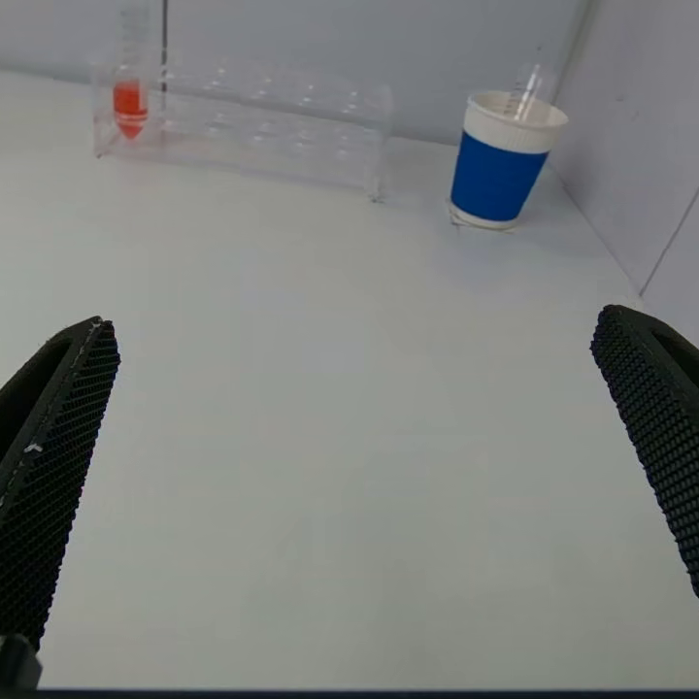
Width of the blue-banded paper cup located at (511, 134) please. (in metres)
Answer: 0.064 metres
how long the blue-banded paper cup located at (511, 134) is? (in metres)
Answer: 0.100 metres
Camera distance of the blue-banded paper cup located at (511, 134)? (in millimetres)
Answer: 463 millimetres
